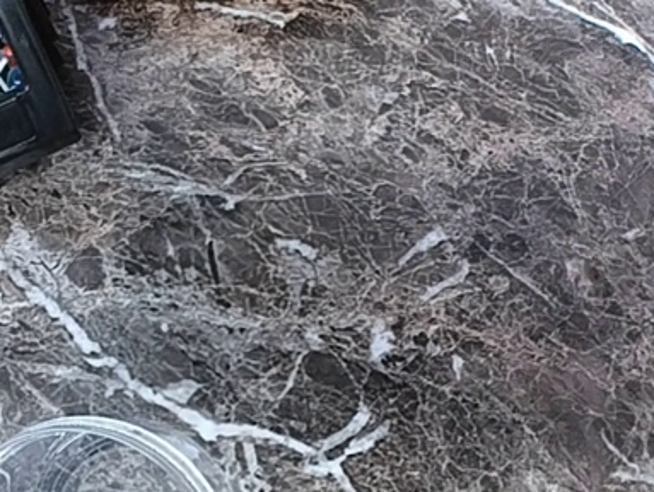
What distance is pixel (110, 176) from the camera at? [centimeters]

Roughly 22.1 cm

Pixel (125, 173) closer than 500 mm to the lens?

Yes

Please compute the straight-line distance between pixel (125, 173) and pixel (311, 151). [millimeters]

Roughly 75 mm

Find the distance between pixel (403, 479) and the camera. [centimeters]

Roughly 20.0 cm

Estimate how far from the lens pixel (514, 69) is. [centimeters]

Roughly 25.3 cm

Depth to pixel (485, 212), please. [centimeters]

Roughly 23.2 cm

